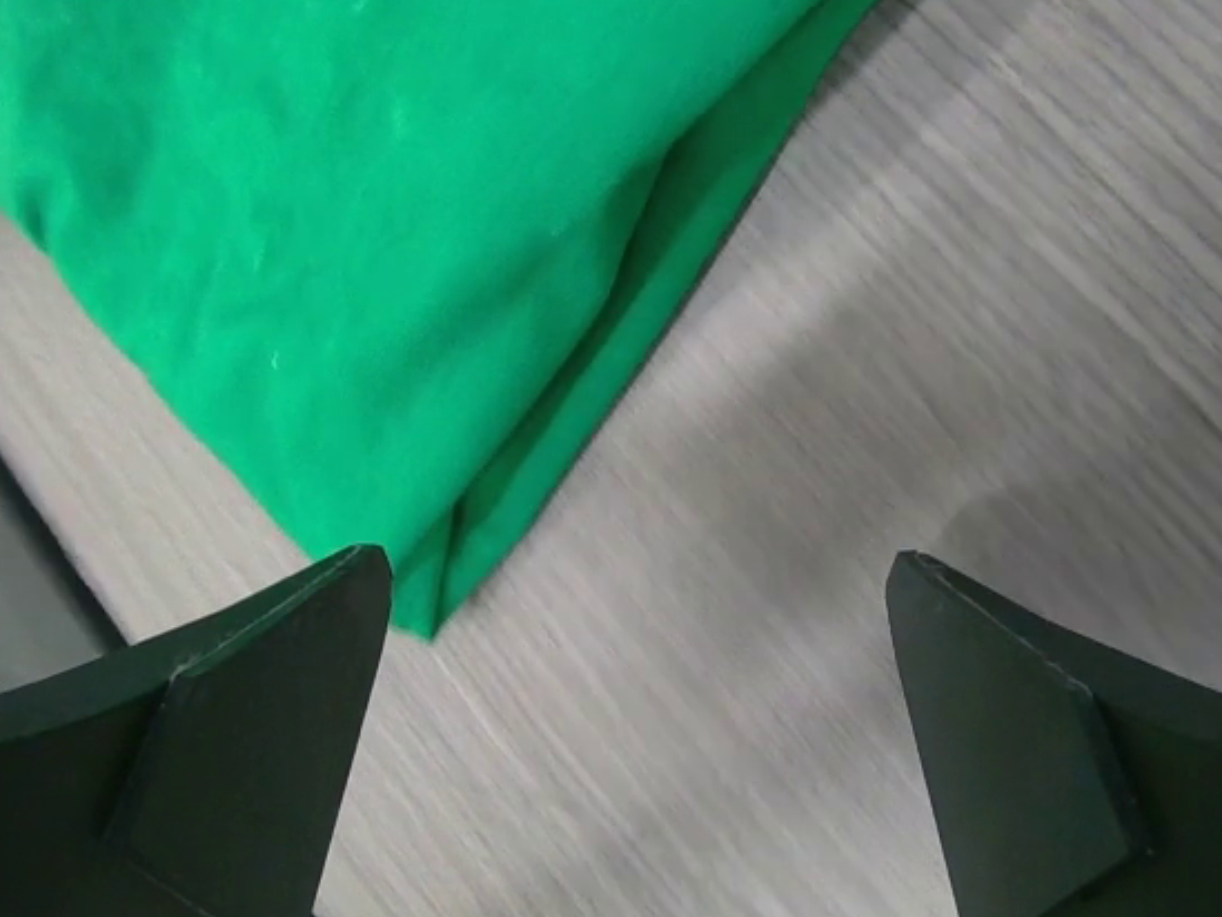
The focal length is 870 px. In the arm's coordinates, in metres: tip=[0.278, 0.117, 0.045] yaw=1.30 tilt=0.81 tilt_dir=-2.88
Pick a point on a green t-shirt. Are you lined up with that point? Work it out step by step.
Green t-shirt: pixel (390, 196)
Where the gripper would land if lowered vertically: (718, 524)
Error right in the picture ~ -0.057 m
Error up in the picture ~ 0.065 m
Picture right, in the arm's axes = (cos(yaw), sin(yaw)) = (cos(1.30), sin(1.30)) = (0.267, 0.964)
Picture up, in the arm's axes = (-sin(yaw), cos(yaw)) = (-0.964, 0.267)
Move = error right * picture right + error up * picture up = -0.057 * (0.267, 0.964) + 0.065 * (-0.964, 0.267) = (-0.078, -0.038) m
New position = tip + move = (0.278, 0.117) + (-0.078, -0.038) = (0.200, 0.079) m
Length of the move = sqrt((-0.078)**2 + (-0.038)**2) = 0.087 m
Lined up (within 0.02 m)? 0.087 >= 0.02, so no
